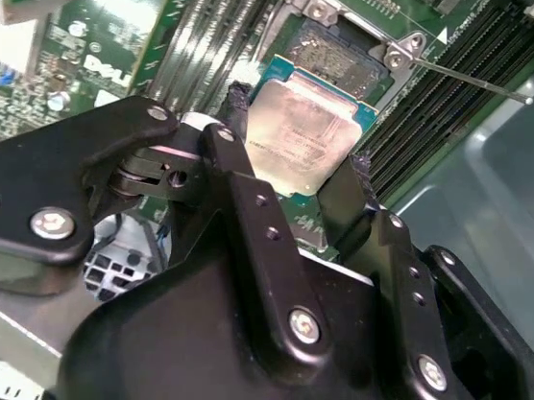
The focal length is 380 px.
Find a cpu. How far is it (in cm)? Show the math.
Position in the image: (310, 127)
Edges: (248, 106), (342, 159)
Span in the image = sqrt((342 - 248)^2 + (159 - 106)^2) = 108 px
Real span: about 4.2 cm
Distance = focal length * real span / span in the image = 380 * 4.2 / 108 = 14.8 cm
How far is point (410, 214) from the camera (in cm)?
23.5
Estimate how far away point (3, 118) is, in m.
0.225
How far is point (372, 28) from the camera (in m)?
0.180
